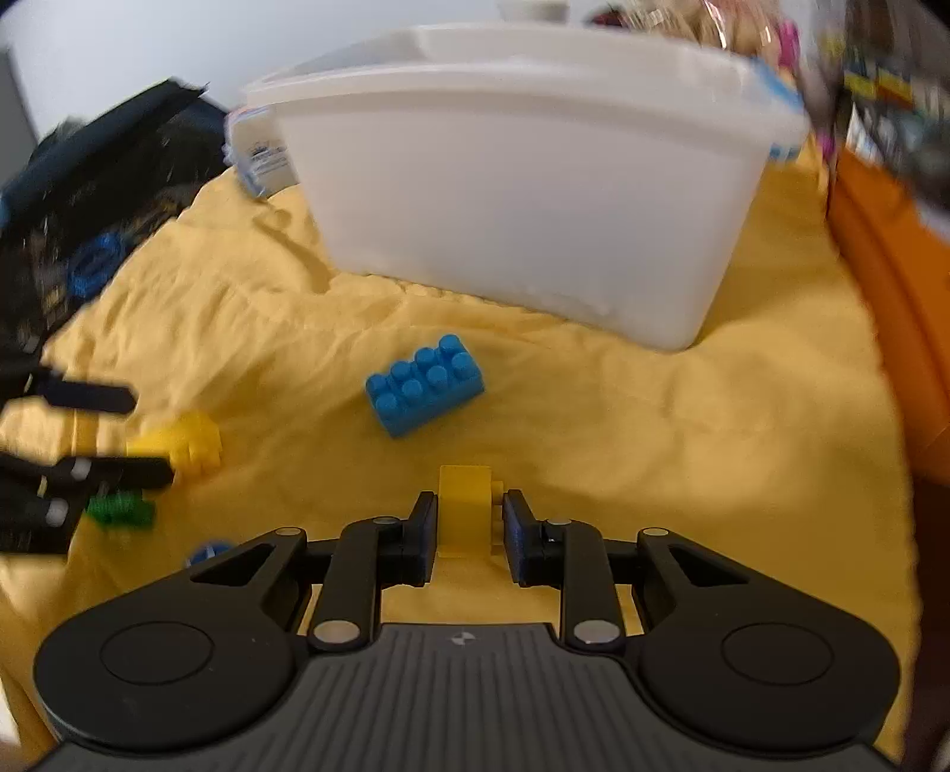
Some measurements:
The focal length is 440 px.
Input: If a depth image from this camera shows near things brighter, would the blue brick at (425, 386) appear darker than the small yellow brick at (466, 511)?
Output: yes
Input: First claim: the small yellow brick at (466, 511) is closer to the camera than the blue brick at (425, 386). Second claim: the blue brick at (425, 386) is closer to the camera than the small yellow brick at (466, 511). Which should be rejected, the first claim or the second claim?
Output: the second claim
